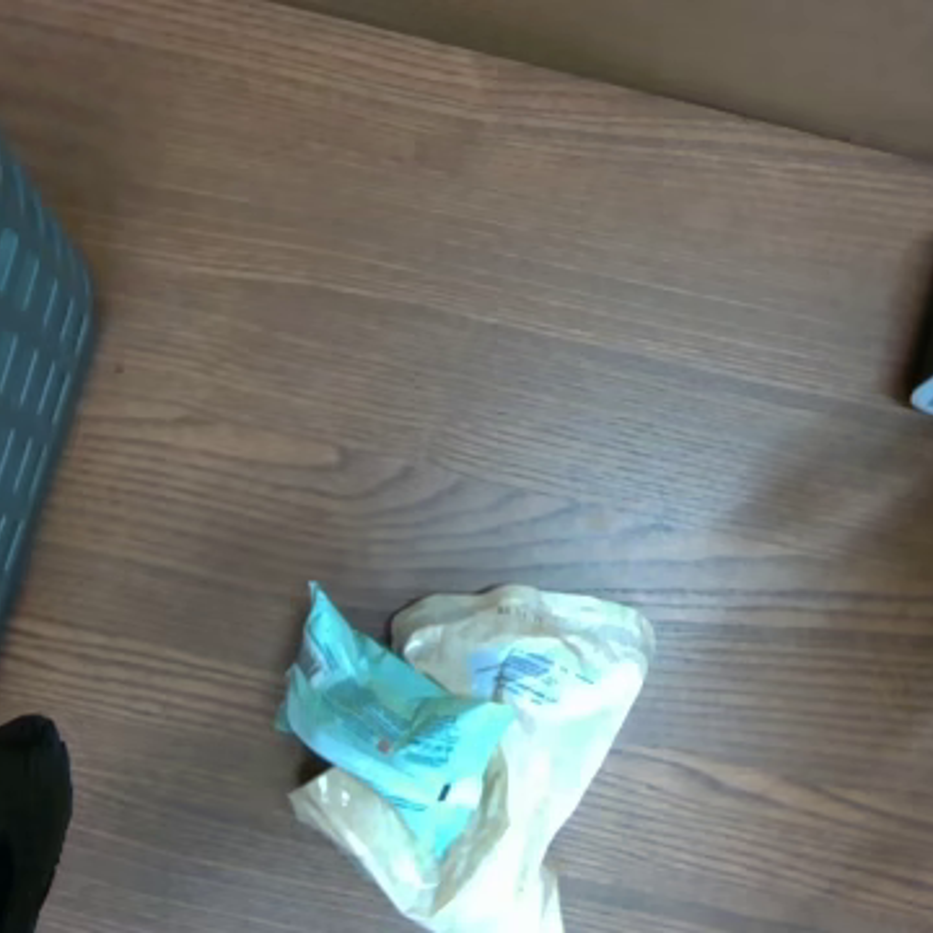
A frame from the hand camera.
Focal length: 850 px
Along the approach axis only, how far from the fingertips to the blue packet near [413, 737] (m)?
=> Approx. 0.210 m.
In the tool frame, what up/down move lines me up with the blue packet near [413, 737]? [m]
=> It's 0.197 m down in the gripper's frame.
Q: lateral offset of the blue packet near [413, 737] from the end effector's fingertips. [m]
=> It comes to 0.039 m to the left.
